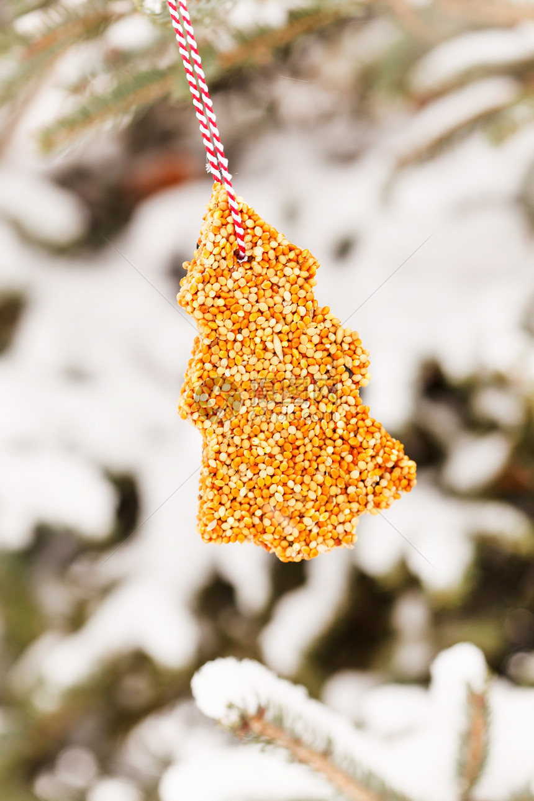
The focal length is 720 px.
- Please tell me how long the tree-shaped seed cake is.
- ~10.0 cm.
